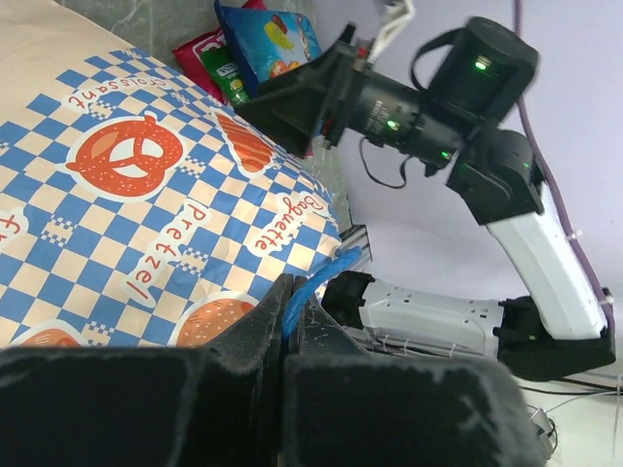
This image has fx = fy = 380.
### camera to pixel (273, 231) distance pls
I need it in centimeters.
around 19.5 cm

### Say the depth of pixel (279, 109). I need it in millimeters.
around 336 mm

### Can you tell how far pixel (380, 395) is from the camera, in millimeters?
around 32 mm

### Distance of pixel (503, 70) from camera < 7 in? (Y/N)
N

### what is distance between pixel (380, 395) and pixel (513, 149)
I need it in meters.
around 0.371 m

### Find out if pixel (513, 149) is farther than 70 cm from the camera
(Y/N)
N

